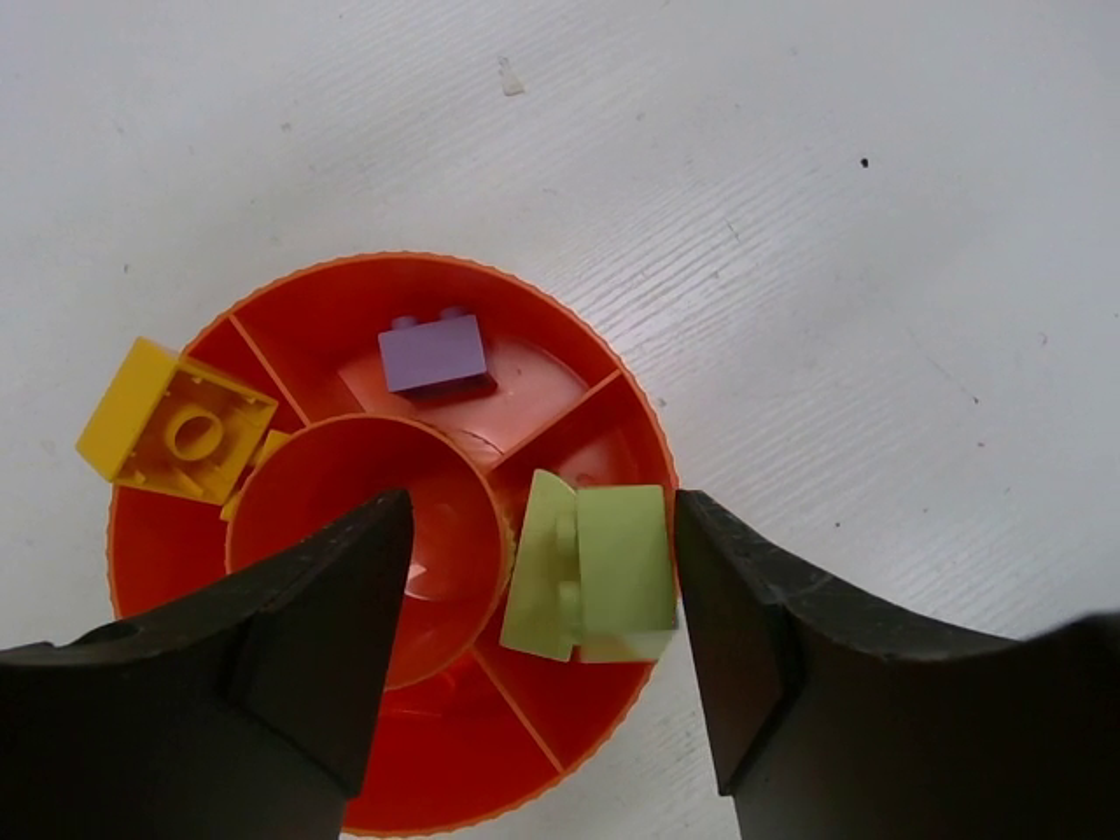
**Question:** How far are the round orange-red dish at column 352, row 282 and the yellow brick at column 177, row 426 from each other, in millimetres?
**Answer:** 58 millimetres

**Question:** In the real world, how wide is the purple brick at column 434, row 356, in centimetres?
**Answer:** 2.0 centimetres

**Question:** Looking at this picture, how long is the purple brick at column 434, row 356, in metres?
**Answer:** 0.031 metres

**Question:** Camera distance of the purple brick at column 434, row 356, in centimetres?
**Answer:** 21.2 centimetres

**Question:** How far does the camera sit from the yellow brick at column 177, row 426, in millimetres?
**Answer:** 164 millimetres

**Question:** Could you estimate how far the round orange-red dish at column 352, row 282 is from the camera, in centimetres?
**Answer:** 18.7 centimetres

